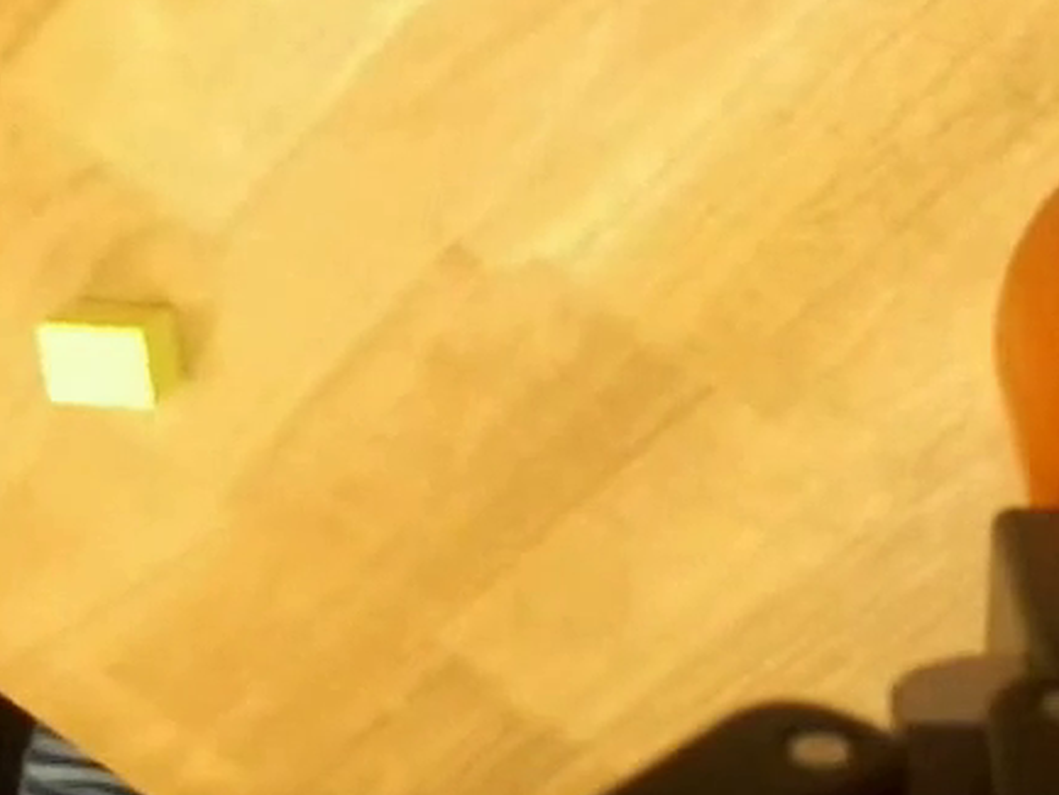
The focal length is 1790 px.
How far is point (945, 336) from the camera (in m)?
0.582
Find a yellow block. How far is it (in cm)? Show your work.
Pixel: (111, 358)
Opposite edges: (37, 355), (179, 355)
Span in the image = 179 - 37 = 142 px
Actual span ≈ 4.3 cm
Depth = focal length · actual span / span in the image = 1790 · 4.3 / 142 = 54.2 cm
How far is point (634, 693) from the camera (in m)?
0.667
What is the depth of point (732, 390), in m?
0.598
